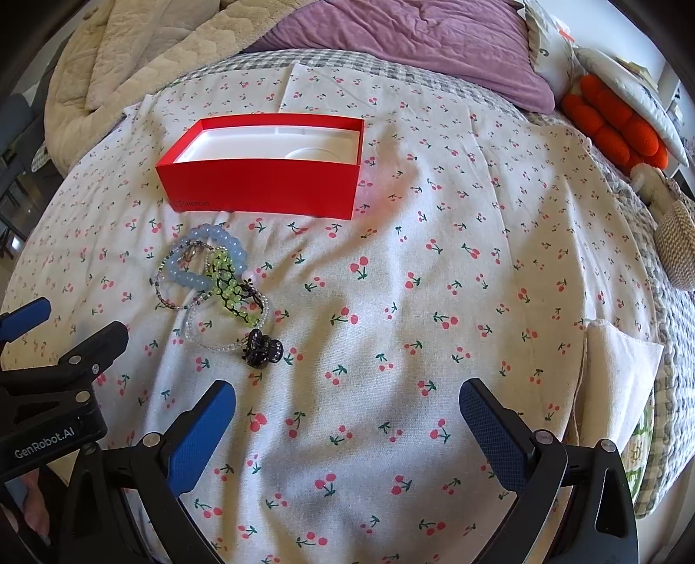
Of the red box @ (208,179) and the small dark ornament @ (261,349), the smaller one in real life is the small dark ornament.
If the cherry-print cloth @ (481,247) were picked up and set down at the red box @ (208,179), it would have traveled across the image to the left.
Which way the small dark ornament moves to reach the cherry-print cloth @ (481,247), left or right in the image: right.
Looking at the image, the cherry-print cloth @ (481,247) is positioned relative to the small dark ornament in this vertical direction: up.
